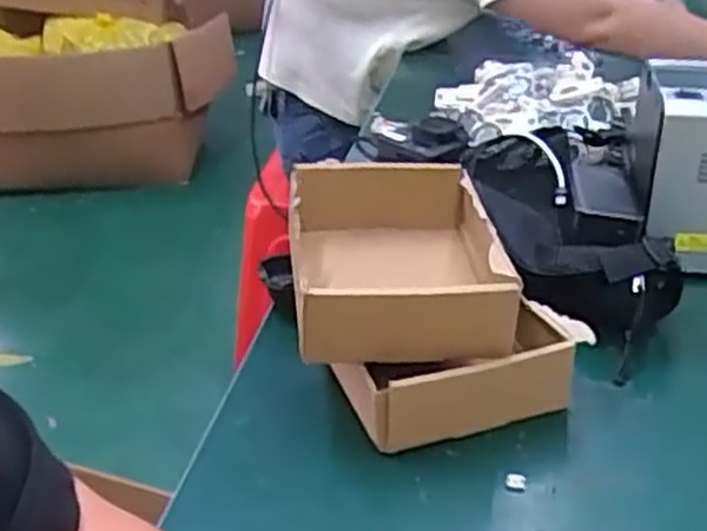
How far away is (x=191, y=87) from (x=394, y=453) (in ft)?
6.633

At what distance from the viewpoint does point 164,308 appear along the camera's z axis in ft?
7.207

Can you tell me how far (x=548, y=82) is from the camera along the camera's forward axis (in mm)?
1061

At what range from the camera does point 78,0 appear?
2.319 metres

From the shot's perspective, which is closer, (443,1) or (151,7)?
(443,1)

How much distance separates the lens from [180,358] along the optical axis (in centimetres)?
212.4

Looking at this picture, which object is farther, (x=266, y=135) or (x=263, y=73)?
(x=266, y=135)

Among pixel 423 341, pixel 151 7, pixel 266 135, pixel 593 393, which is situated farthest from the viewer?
pixel 151 7

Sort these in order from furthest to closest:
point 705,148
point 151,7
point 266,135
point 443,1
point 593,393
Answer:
1. point 151,7
2. point 266,135
3. point 443,1
4. point 705,148
5. point 593,393

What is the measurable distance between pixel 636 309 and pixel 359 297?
22.2 centimetres

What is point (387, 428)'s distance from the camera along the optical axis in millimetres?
528

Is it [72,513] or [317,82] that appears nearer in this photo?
[72,513]

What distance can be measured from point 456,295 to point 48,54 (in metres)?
1.990

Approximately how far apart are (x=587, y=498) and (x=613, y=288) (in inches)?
6.48

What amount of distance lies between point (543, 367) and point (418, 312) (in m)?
0.092

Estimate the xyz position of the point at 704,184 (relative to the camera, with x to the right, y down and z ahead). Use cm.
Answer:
(27.4, -6.3, 67.2)

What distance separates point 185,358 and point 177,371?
0.129 ft

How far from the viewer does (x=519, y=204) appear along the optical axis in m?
0.724

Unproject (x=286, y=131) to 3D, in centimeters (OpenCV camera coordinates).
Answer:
(-10.4, -21.0, 138.2)

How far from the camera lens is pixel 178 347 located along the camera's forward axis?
2.133 metres

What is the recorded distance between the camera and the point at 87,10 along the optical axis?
7.626ft

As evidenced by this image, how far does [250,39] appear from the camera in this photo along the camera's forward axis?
2.856 m

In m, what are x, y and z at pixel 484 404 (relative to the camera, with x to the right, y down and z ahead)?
(0.081, 0.086, 0.538)
